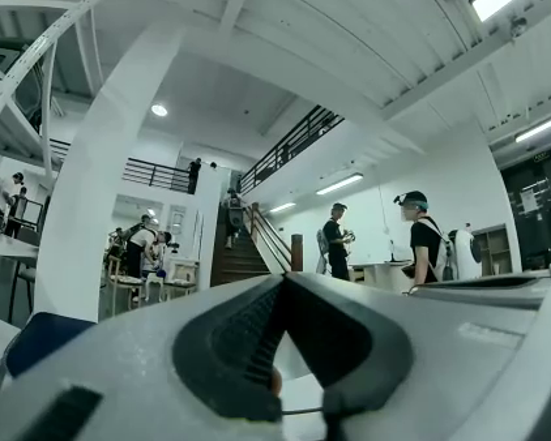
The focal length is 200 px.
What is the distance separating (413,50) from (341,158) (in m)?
1.99

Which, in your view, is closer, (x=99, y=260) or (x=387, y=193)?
(x=99, y=260)

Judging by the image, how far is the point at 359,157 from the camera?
315.6cm

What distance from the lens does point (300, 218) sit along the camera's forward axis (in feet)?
16.69

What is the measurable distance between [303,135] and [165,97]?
4409mm

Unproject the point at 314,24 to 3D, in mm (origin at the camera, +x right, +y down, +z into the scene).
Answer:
(317, -1545, 1078)

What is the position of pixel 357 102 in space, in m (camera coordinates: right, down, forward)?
(0.904, -1.254, 1.800)

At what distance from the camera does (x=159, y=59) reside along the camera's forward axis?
34.00 inches

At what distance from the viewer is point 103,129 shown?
66.6 centimetres

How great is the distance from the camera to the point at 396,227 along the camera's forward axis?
3054mm

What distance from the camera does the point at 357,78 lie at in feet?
5.25

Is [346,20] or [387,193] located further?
[387,193]

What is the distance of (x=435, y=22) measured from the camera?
83.9 cm

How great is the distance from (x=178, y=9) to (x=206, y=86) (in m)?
4.13

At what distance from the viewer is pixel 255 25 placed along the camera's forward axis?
1.11m

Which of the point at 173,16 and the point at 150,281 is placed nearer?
the point at 173,16

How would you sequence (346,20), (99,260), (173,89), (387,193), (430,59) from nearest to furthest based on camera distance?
(99,260) < (346,20) < (430,59) < (387,193) < (173,89)

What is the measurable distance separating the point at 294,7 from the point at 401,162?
2.93 metres

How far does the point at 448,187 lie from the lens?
2.32m

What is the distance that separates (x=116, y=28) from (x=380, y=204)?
4.22 metres

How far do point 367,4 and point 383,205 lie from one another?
9.979ft

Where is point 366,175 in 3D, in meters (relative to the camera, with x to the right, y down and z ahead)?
(1.787, -0.836, 3.598)

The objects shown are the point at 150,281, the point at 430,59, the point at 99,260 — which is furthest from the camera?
the point at 150,281
